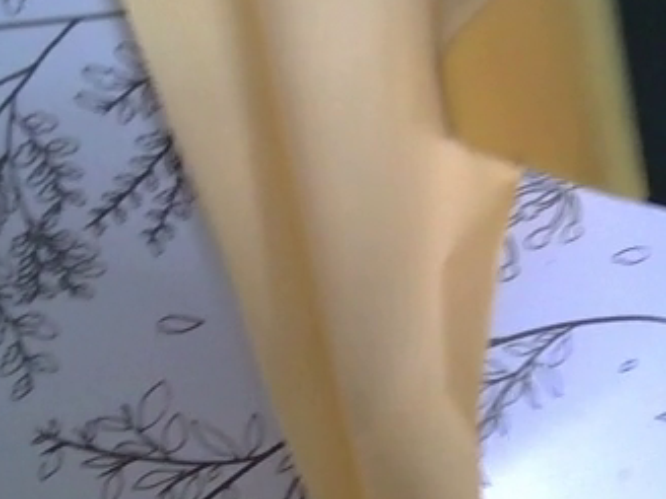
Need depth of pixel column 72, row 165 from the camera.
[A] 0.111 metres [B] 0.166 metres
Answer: A
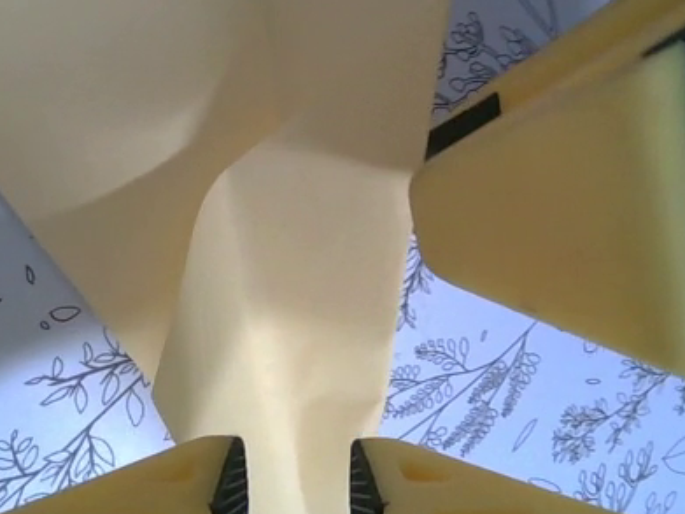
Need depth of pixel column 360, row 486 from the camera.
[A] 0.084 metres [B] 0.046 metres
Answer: A
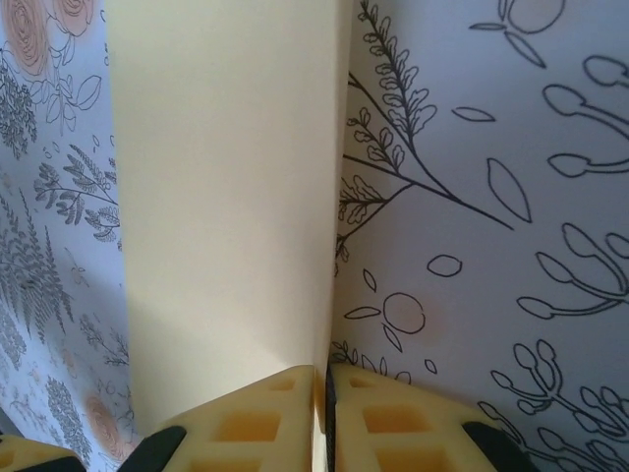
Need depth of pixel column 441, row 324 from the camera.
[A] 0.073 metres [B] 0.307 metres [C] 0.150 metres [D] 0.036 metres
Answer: A
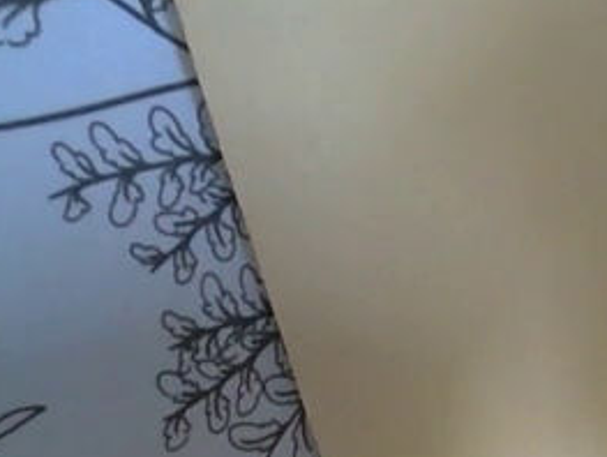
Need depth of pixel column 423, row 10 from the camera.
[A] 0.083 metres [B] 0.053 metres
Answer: A
